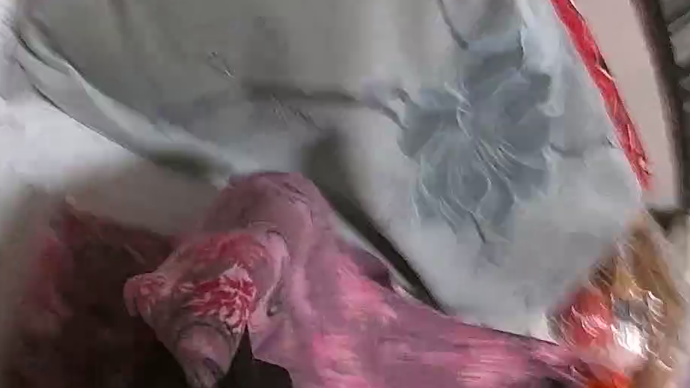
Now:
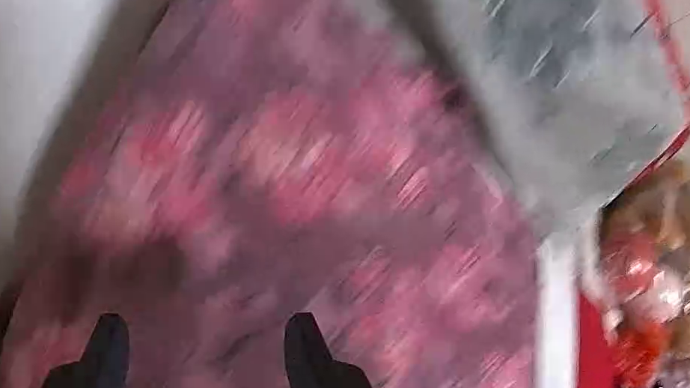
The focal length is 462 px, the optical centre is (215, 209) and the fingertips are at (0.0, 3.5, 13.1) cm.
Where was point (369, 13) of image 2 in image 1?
[283, 195]
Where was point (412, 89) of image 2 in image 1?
[346, 275]
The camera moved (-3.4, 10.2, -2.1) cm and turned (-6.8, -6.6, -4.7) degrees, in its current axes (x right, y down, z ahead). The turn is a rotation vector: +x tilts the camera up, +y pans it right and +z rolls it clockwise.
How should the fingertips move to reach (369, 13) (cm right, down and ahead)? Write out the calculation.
Match in image 1: (283, 195)
Lens distortion: too large to triangulate
Estimated depth ≈ 29.4 cm
Right of the camera ≈ 10.9 cm
Down from the camera ≈ -13.9 cm
Offset = (right, down, depth) − fingertips = (10.9, -13.9, 29.4) − (0.0, 3.5, 13.1) = (10.9, -17.4, 16.3) cm
Between the fingers? no
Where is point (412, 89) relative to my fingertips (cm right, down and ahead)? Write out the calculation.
Match in image 1: (346, 275)
Lens distortion: too large to triangulate
Estimated depth ≈ 28.0 cm
Right of the camera ≈ 13.1 cm
Down from the camera ≈ -8.0 cm
Offset = (right, down, depth) − fingertips = (13.1, -8.0, 28.0) − (0.0, 3.5, 13.1) = (13.1, -11.5, 14.9) cm
Between the fingers? no
